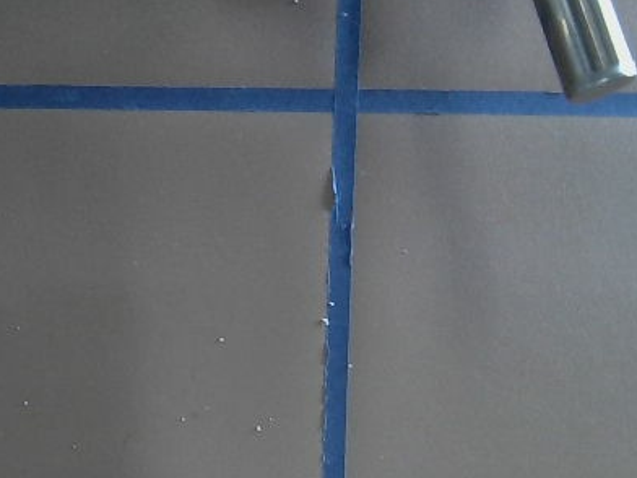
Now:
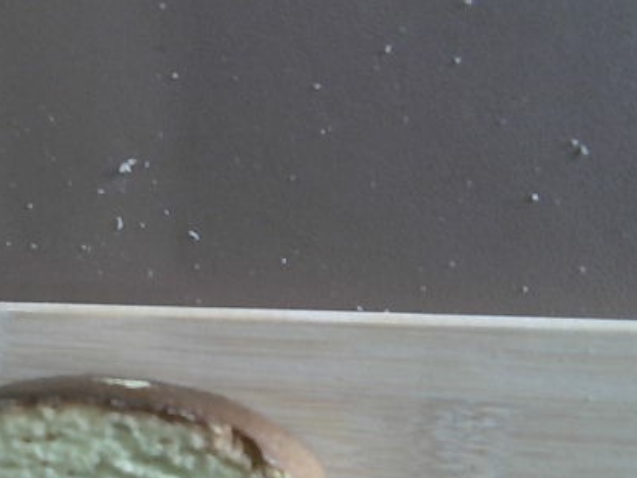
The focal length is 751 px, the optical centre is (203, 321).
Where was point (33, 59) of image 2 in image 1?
out of view
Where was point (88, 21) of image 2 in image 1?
out of view
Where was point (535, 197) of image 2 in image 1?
out of view
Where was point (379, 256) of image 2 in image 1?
out of view
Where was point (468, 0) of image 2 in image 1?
out of view
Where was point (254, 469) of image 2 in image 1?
out of view
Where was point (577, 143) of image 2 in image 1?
out of view
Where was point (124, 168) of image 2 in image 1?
out of view
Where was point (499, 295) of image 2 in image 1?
out of view
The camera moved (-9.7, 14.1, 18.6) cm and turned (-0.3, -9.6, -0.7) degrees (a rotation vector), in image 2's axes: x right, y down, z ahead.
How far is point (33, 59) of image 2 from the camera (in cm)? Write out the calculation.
In image 1: out of view, so can't triangulate
Estimated depth ~ 18.7 cm
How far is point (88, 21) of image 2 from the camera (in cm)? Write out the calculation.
In image 1: out of view, so can't triangulate
Estimated depth ~ 18.4 cm
